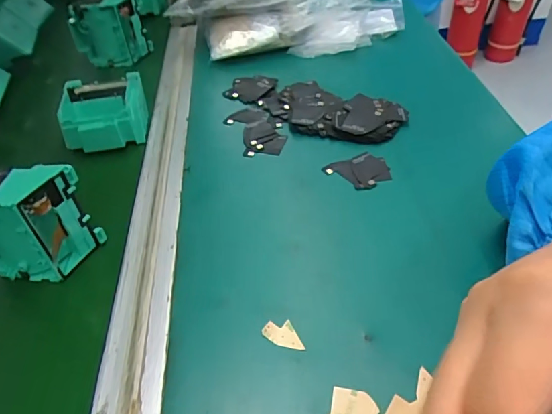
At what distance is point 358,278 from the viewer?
0.970 ft

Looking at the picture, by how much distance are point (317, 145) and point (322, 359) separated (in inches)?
7.96

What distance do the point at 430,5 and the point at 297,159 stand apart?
2.696 feet

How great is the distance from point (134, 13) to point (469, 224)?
438 millimetres

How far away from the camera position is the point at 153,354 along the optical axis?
0.844ft

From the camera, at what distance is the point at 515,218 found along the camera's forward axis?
218 millimetres

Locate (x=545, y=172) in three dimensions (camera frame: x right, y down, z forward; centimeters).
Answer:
(12.7, -1.6, 20.7)

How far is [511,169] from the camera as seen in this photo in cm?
25.7

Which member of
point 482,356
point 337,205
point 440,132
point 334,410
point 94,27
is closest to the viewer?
point 482,356

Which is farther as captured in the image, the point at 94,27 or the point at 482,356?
the point at 94,27

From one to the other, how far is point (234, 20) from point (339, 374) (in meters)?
0.42

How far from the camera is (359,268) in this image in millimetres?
303

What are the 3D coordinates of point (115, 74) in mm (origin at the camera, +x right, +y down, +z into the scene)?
(-198, -164, 545)

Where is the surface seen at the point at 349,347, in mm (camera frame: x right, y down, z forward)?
(42, 80, 253)

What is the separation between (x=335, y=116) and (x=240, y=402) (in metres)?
0.26

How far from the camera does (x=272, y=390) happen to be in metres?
0.24

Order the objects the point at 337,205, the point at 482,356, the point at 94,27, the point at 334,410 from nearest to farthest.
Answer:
the point at 482,356 < the point at 334,410 < the point at 337,205 < the point at 94,27

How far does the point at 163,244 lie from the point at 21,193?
97mm

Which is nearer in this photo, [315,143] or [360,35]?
[315,143]

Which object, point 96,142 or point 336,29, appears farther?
point 336,29

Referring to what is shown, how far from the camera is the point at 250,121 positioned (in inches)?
16.75

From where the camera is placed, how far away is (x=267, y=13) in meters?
0.51

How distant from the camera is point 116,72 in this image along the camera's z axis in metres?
0.55
